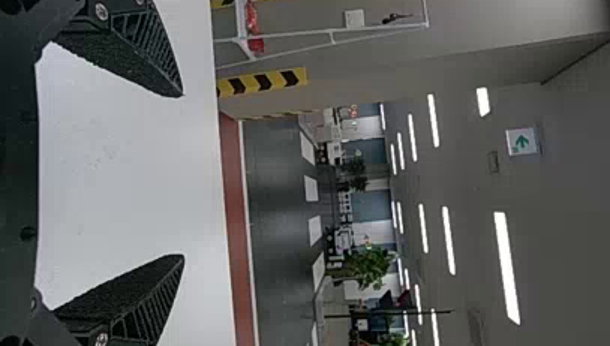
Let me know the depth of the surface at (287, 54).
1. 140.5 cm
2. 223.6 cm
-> 2
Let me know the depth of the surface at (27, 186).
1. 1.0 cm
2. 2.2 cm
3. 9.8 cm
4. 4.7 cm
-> 3
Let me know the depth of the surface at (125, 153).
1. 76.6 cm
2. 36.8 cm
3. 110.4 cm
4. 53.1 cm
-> 2
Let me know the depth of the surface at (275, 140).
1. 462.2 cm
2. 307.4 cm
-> 1
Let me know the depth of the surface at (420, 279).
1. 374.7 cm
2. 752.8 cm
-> 2
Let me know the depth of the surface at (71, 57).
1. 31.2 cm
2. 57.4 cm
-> 1
